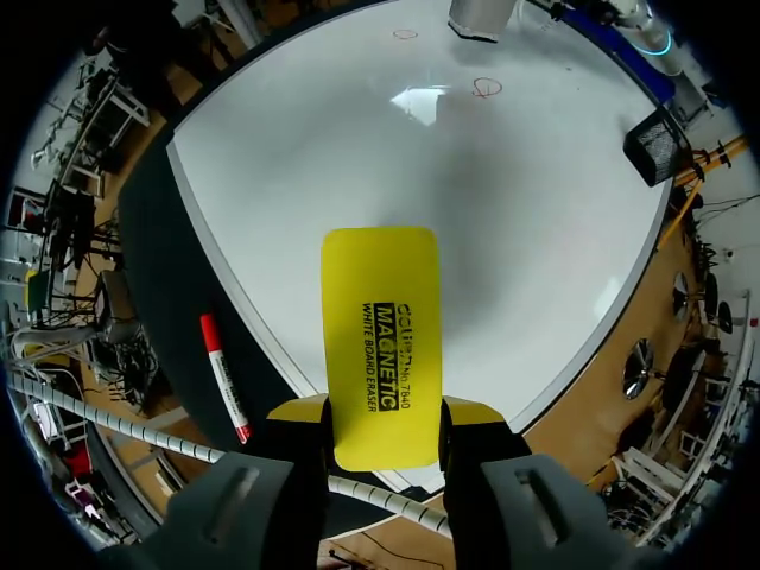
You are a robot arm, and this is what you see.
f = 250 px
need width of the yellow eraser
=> 4.4 centimetres
